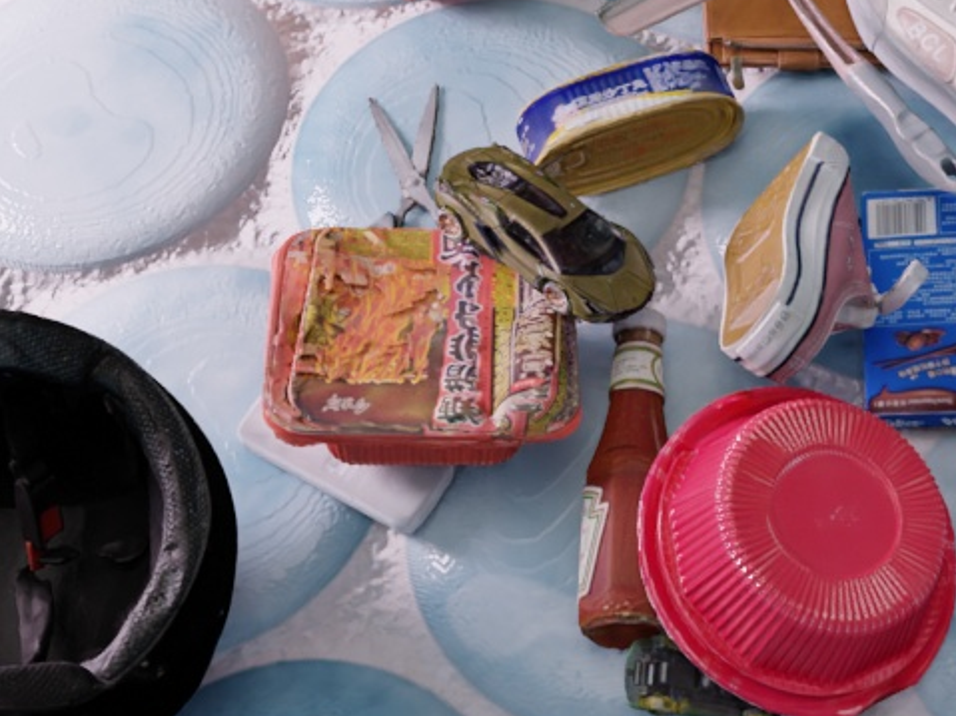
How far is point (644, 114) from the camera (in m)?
1.19
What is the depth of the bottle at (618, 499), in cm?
108.0
